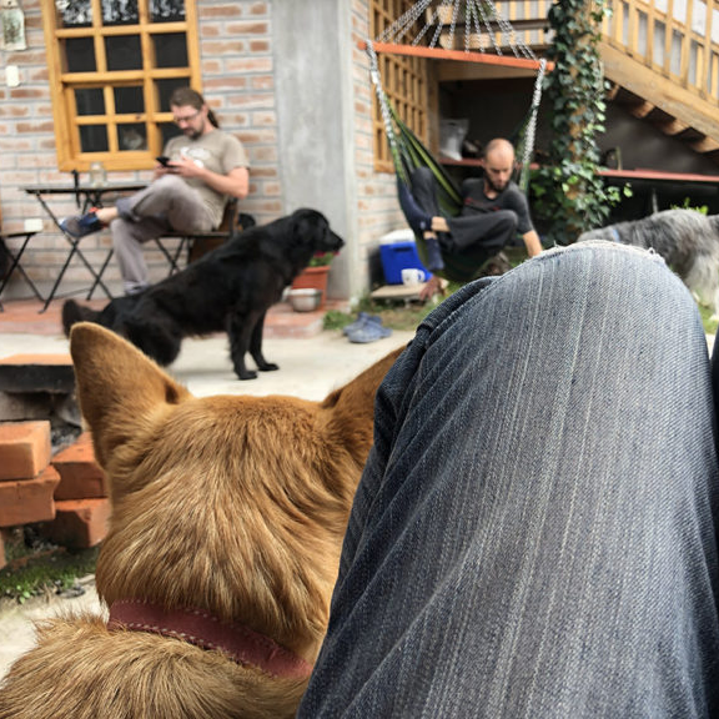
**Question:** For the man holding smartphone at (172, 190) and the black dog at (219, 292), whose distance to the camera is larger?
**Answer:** The man holding smartphone.

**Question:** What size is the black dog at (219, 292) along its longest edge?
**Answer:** 0.96 m.

